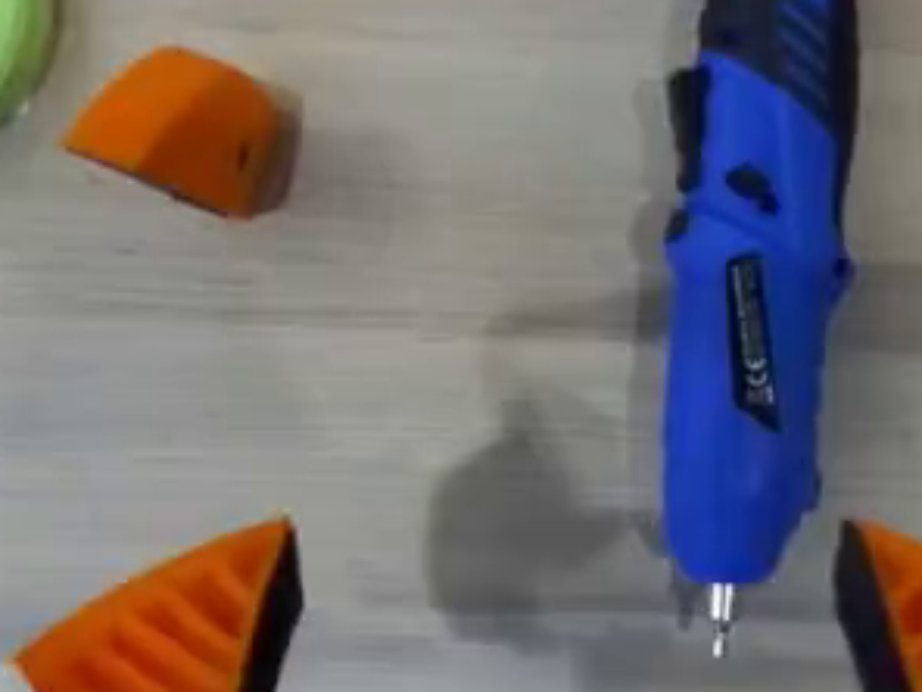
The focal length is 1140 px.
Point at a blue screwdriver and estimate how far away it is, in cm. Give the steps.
Pixel: (761, 101)
Opposite edges: (675, 306), (834, 309)
Size in the image = √((834 - 675)² + (309 - 306)²) = 159 px
Real size ≈ 4.6 cm
Depth = focal length × real size / size in the image = 1140 × 4.6 / 159 = 33.0 cm
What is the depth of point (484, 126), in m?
0.359
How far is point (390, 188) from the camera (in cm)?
36.2
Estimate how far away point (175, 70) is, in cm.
30.0
